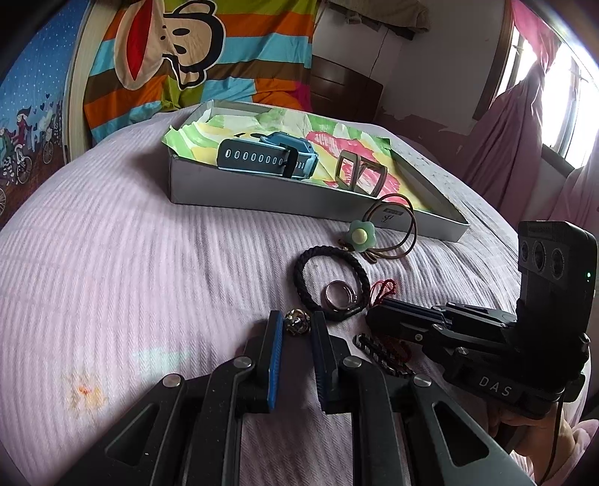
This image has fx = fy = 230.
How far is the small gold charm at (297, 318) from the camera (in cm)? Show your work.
Real size ≈ 1.3 cm
Endpoints: (297, 308), (297, 335)
Size in the image = 335 - 308 = 27 px
Depth = focal length * real size / size in the image = 230 * 1.3 / 27 = 11.1 cm
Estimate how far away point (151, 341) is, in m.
0.070
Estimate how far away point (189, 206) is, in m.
0.143
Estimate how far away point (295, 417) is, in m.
0.075
